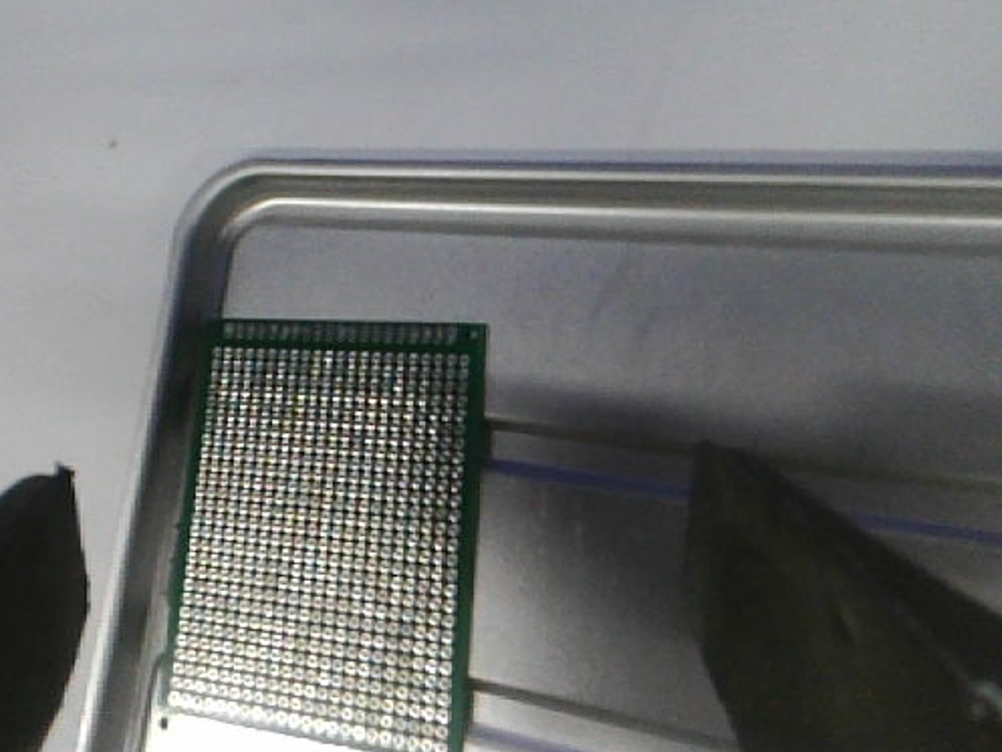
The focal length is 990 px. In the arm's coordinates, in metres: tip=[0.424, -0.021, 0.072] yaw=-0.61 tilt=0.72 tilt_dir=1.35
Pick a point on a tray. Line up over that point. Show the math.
Tray: at (817, 319)
Going straight down, the gripper lands at: (509, 547)
Error right in the picture ≈ 0.054 m
Error up in the picture ≈ 0.036 m
Picture right, in the arm's axes = (cos(yaw), sin(yaw)) = (cos(-0.61), sin(-0.61)) = (0.820, -0.573)
Picture up, in the arm's axes = (-sin(yaw), cos(yaw)) = (0.573, 0.820)
Move = error right * picture right + error up * picture up = 0.054 * (0.820, -0.573) + 0.036 * (0.573, 0.820) = (0.065, -0.001) m
Goal = tip + move = (0.424, -0.021) + (0.065, -0.001) = (0.489, -0.022) m
Length of the move = sqrt(0.065^2 + (-0.001)^2) = 0.065 m
Lined up before the move (within 0.02 m)? 0.065 >= 0.02, so no
